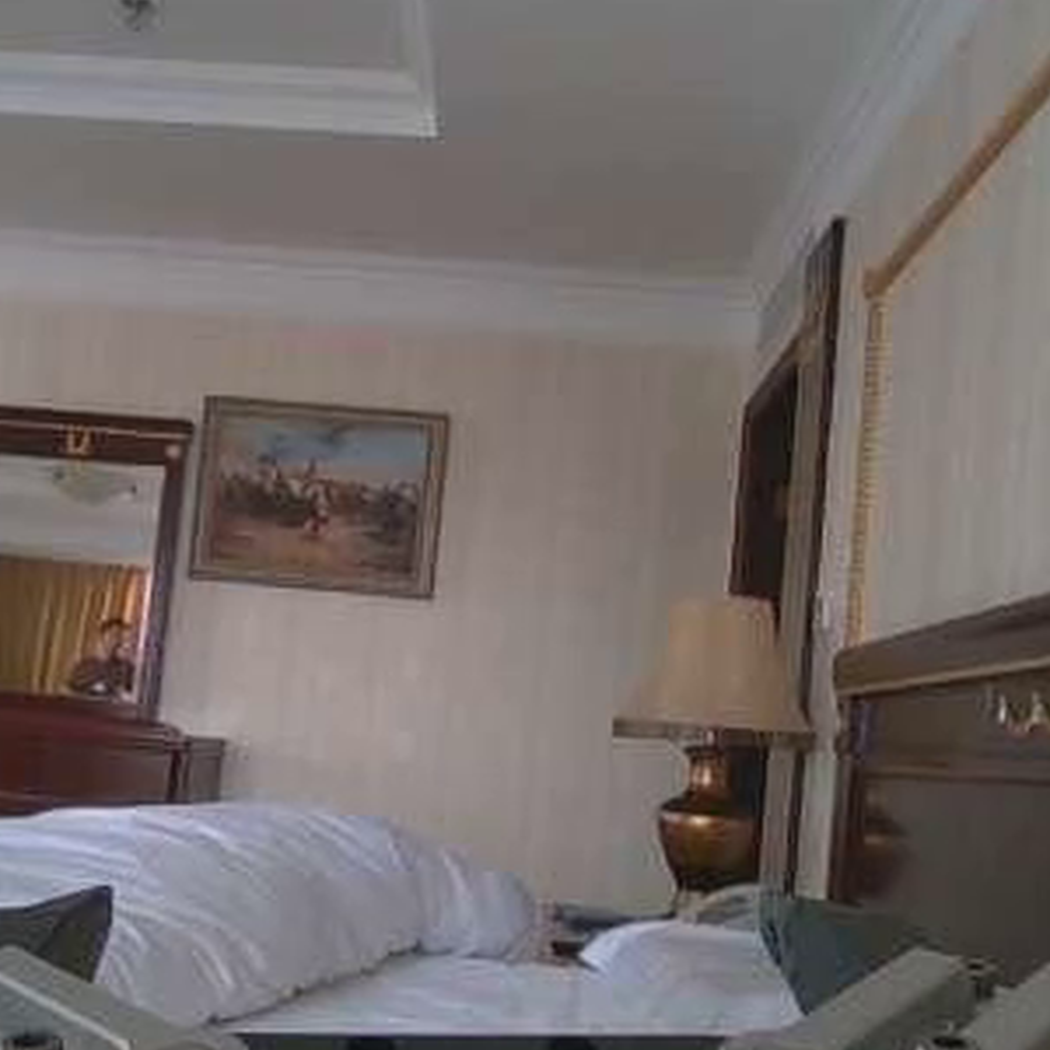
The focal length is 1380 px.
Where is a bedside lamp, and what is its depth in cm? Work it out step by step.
Location: (719, 694)
Edge pixels: (674, 606), (751, 861)
Size in pixels = √((751 − 674)² + (861 − 606)²) = 266 px
True size ≈ 55.6 cm
Distance = focal length × true size / size in pixels = 1380 × 55.6 / 266 = 288.5 cm
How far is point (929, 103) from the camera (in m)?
2.52
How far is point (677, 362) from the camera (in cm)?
425.3
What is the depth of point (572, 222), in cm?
390.8
